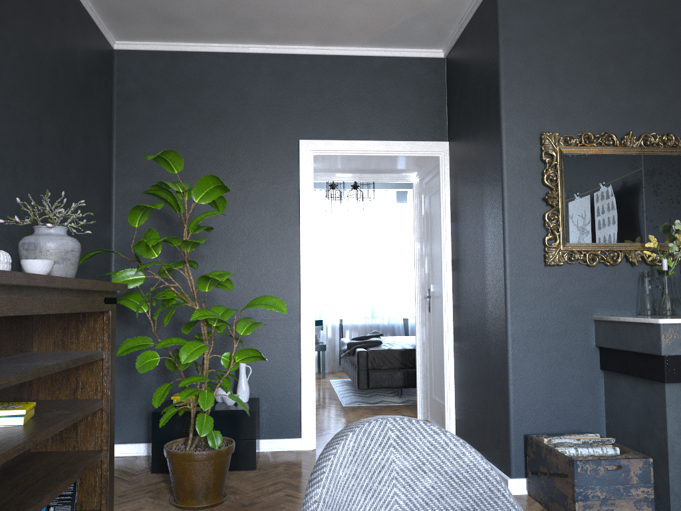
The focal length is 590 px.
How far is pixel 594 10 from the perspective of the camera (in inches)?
137

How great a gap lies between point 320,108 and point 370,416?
2.82 m

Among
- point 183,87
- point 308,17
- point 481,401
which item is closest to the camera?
point 481,401

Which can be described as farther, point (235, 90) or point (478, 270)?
point (235, 90)

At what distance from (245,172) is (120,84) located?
1.12 meters

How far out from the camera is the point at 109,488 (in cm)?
279

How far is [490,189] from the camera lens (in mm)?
3581

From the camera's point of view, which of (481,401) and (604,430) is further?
(481,401)

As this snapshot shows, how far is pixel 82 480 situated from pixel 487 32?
11.0 feet

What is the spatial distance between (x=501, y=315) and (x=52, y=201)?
102 inches

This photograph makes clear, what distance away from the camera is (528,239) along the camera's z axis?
3364 mm

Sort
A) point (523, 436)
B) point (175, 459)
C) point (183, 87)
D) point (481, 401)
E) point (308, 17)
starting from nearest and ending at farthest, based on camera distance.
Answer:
point (175, 459)
point (523, 436)
point (481, 401)
point (308, 17)
point (183, 87)

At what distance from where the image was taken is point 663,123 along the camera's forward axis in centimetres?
348

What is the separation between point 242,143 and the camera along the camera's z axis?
173 inches

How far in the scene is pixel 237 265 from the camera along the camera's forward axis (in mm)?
4336

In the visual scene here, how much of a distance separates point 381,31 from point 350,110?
0.60m

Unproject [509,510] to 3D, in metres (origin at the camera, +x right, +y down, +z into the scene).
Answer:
(0.35, 0.51, 1.23)

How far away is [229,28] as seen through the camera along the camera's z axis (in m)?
4.16

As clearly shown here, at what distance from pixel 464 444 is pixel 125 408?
3.49m

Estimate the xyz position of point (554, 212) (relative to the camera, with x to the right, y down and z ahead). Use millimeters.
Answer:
(1219, -297, 3353)

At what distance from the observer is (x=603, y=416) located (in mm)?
3338

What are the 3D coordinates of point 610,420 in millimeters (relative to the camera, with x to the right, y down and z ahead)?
(1504, 866, 3289)
